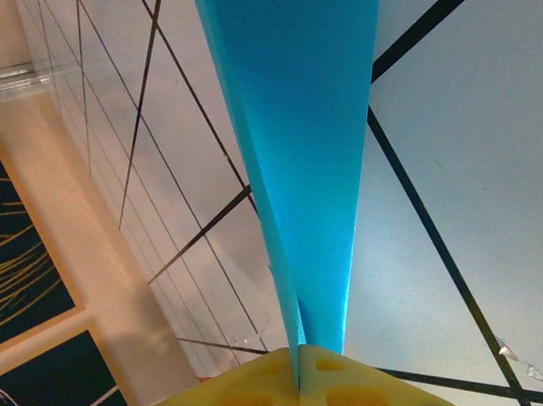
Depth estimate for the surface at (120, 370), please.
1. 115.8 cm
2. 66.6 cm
2

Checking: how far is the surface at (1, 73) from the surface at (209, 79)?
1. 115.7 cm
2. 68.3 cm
2

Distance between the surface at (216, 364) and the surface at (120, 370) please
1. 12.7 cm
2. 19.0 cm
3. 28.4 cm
3

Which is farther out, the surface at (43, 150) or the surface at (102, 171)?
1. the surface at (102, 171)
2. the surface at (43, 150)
2

